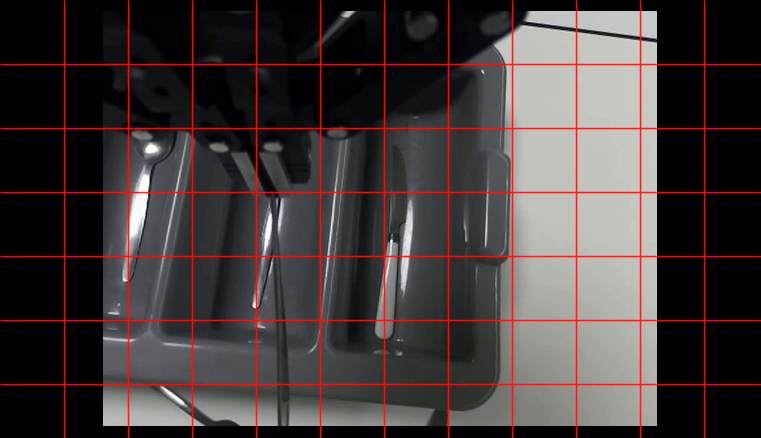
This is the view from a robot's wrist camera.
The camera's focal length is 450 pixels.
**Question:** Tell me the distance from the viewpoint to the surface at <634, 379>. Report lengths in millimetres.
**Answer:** 475 mm

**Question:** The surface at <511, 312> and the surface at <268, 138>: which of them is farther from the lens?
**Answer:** the surface at <511, 312>

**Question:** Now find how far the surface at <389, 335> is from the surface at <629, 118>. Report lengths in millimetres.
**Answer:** 375 mm

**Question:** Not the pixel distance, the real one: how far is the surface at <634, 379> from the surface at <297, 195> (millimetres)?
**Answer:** 390 mm

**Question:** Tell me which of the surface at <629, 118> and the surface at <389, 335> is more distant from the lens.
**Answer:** the surface at <629, 118>

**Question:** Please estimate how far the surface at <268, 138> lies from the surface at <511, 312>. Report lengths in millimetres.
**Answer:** 404 mm

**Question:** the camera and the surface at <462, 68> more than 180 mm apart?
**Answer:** yes

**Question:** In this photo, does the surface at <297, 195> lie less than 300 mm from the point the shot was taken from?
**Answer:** no

